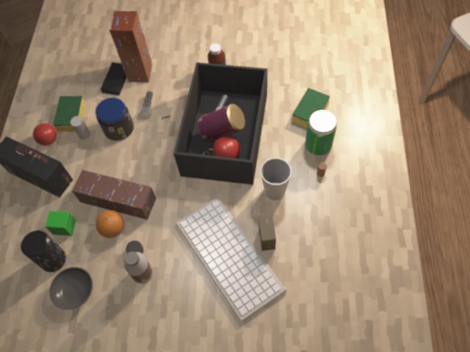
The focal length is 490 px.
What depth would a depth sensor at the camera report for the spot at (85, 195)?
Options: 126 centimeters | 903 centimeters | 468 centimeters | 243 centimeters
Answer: 126 centimeters
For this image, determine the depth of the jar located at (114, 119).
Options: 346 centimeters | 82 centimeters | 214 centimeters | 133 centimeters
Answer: 133 centimeters
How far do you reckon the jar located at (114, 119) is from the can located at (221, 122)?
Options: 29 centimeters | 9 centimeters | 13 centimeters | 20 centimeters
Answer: 29 centimeters
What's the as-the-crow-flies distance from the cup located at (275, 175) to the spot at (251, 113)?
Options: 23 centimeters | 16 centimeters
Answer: 23 centimeters
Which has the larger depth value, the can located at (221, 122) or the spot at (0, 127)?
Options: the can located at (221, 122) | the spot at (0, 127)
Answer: the spot at (0, 127)
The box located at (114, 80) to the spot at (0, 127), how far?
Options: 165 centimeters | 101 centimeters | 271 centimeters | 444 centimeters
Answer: 101 centimeters
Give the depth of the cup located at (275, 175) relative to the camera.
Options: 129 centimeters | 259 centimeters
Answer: 129 centimeters
